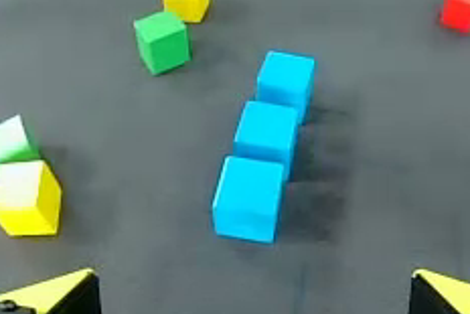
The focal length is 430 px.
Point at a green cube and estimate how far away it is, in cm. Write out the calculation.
Pixel: (161, 31)
Endpoints: (138, 50), (187, 34)
Size in the image = sqrt((187 - 138)^2 + (50 - 34)^2) = 52 px
True size ≈ 3.5 cm
Depth = focal length * true size / size in the image = 430 * 3.5 / 52 = 28.9 cm
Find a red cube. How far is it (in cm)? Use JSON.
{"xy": [462, 5], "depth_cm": 32.9}
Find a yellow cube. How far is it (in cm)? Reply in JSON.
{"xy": [25, 201], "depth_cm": 18.8}
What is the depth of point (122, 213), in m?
0.221
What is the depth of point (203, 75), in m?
0.297
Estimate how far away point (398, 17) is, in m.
0.355
